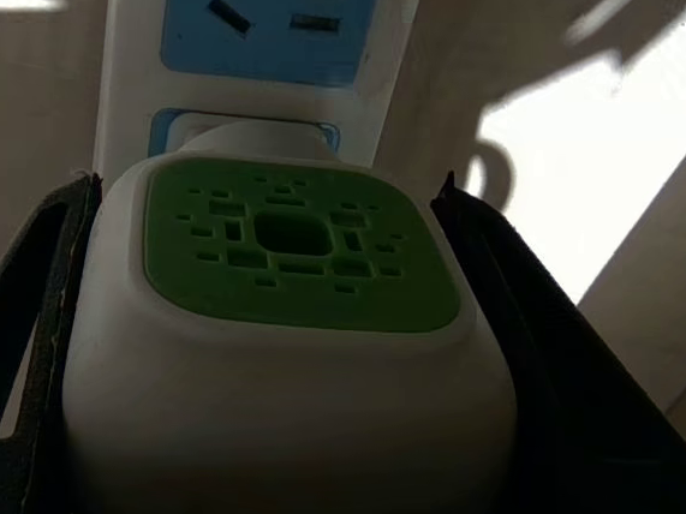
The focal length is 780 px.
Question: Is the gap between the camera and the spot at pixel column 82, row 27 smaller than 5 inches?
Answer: No

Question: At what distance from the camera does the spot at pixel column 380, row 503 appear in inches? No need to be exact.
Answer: 3 inches

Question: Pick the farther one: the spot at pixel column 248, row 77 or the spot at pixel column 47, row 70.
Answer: The spot at pixel column 47, row 70

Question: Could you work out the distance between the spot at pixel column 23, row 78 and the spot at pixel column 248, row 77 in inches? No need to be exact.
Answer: 3 inches

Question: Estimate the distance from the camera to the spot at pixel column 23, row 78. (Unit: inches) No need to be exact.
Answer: 6 inches

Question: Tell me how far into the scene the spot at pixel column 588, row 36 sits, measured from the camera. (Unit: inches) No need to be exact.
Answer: 7 inches

